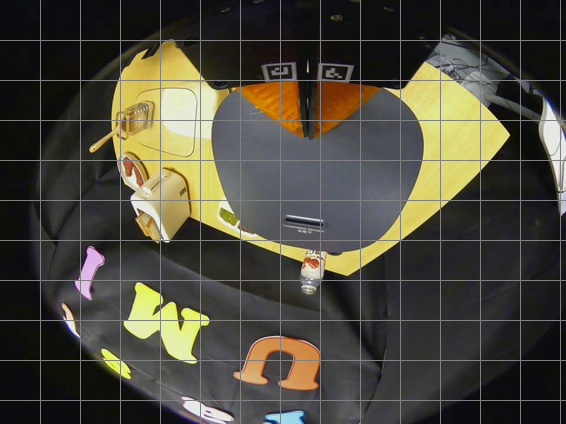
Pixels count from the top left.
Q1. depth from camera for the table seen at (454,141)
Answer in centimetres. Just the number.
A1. 21

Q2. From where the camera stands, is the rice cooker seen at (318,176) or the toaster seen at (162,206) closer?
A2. rice cooker

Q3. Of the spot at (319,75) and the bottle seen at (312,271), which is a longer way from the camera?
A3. bottle seen at (312,271)

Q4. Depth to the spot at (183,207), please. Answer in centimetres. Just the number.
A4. 55

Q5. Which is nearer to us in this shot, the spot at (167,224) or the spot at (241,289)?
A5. spot at (167,224)

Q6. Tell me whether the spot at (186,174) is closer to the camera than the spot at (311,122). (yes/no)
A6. No

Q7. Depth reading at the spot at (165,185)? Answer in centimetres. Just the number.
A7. 45

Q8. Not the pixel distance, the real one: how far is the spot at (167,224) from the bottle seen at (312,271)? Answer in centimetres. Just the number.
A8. 44

